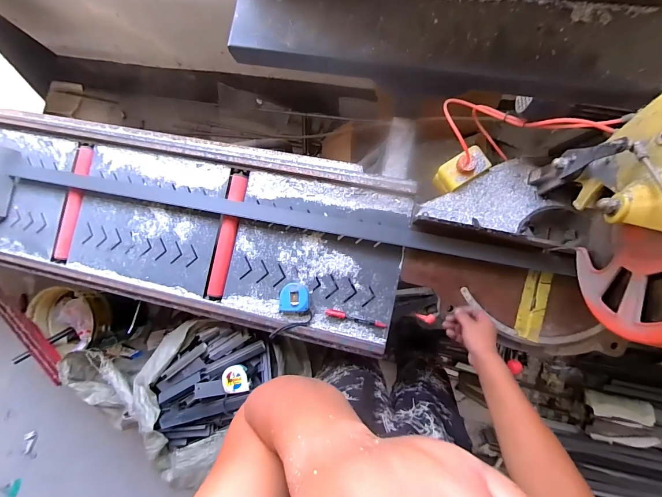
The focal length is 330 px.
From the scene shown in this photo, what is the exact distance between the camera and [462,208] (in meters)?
0.724

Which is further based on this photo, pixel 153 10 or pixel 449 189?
pixel 153 10

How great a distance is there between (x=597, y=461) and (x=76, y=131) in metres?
2.073

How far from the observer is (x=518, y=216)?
68.1 centimetres

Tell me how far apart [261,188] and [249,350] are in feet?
1.409

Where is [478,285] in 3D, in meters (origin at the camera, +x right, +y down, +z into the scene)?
(0.325, 0.081, 0.722)

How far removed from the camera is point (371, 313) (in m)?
0.745

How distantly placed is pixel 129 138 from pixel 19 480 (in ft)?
6.449

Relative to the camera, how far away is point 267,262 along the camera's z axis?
2.588ft

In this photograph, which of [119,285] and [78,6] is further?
[78,6]

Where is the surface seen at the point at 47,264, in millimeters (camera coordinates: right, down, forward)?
(-758, 43, 874)

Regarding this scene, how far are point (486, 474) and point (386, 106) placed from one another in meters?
1.218

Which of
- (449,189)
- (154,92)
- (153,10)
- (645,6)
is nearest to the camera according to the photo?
(645,6)

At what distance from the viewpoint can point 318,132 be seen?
1.512 m

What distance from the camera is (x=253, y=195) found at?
31.60 inches

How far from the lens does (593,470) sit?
1.263 m

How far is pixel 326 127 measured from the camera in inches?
60.17

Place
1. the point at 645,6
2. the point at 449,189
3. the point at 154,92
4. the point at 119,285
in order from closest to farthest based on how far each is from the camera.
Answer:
the point at 645,6 → the point at 449,189 → the point at 119,285 → the point at 154,92

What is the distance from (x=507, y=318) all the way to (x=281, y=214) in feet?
1.833

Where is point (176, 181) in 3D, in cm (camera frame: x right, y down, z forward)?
(-39.5, -17.2, 83.4)

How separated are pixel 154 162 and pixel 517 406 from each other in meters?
0.930

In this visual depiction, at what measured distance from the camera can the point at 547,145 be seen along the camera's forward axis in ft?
4.080

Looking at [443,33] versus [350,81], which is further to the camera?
[350,81]
